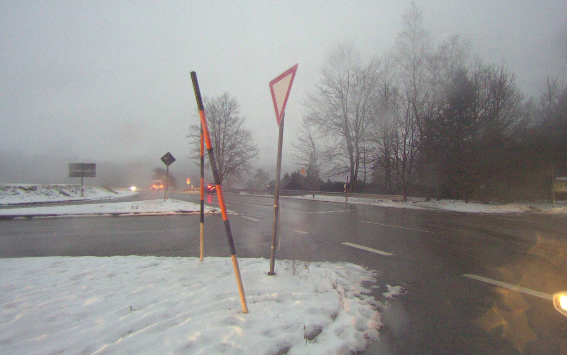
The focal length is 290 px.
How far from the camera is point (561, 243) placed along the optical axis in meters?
7.52

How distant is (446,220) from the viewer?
37.9 feet

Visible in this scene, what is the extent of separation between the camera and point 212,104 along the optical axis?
2.61 metres

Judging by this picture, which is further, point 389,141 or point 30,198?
point 389,141

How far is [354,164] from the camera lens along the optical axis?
32474 mm

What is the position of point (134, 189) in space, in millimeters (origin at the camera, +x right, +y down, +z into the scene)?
(-24737, 1592, 47468)

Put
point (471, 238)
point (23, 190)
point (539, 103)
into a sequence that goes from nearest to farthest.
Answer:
point (471, 238)
point (23, 190)
point (539, 103)

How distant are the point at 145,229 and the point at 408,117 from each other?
64.8ft

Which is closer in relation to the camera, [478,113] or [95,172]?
[478,113]

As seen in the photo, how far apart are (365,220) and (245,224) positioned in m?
4.64

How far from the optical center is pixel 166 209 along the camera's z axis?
12.0 m

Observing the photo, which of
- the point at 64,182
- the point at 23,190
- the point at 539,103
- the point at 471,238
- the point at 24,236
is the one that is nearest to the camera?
the point at 24,236

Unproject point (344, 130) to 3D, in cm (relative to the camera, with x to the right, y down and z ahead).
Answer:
(652, -521, 3231)

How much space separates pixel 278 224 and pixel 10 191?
859 inches

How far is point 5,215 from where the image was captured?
9373mm

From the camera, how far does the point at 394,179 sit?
2491 centimetres

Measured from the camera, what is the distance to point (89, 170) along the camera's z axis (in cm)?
2845

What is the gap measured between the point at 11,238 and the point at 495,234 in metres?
12.1

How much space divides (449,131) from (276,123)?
2085 centimetres

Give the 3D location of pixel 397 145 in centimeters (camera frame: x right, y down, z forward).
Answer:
(855, -246, 2224)

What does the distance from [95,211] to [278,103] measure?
978 centimetres

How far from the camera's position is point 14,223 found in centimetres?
825

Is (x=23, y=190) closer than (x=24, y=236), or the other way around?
(x=24, y=236)
